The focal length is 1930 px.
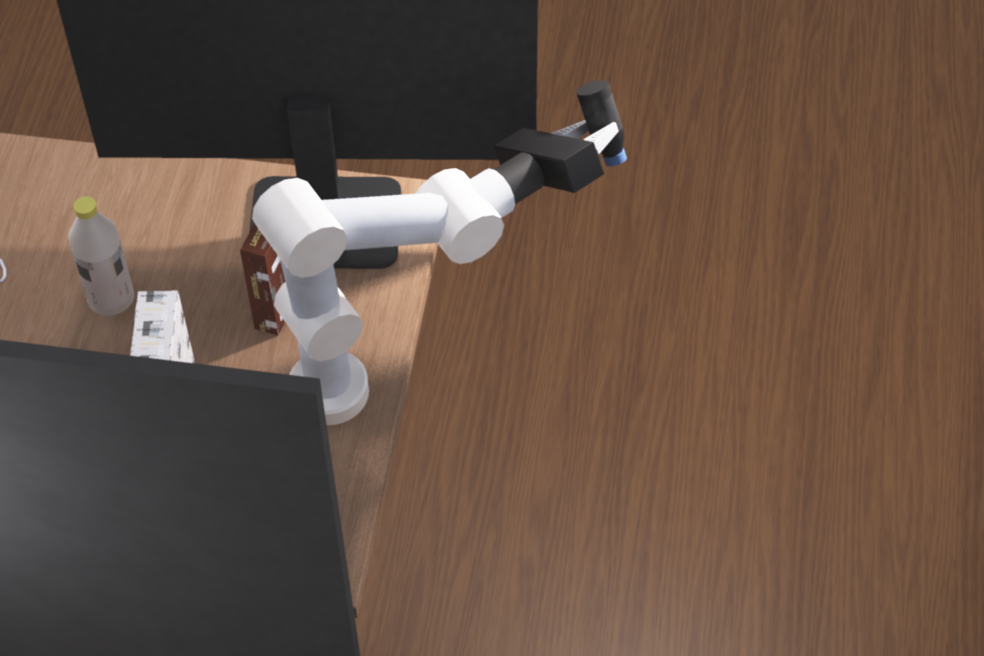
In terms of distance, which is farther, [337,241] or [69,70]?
[69,70]

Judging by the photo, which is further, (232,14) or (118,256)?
(118,256)

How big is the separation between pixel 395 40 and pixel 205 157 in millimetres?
367

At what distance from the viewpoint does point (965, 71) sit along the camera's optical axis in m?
4.247

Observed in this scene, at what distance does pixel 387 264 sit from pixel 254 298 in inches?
8.65

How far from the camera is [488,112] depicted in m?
2.649

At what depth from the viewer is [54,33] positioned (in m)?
4.345

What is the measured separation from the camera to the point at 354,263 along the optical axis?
2.800 meters

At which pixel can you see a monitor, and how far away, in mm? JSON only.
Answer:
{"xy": [306, 84], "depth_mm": 2609}

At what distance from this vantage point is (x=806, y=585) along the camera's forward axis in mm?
3506

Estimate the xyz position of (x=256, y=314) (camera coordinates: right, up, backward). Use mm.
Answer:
(-331, 19, -2713)

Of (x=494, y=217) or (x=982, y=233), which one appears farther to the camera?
(x=982, y=233)

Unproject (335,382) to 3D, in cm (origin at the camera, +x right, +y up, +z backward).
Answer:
(-21.1, -7.3, -260.7)

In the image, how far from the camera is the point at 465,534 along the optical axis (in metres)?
3.576

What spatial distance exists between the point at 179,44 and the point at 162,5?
7.3 centimetres

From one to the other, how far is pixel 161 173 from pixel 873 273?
1627 mm

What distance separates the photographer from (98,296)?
272.6 cm

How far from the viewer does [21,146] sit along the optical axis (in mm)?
2953
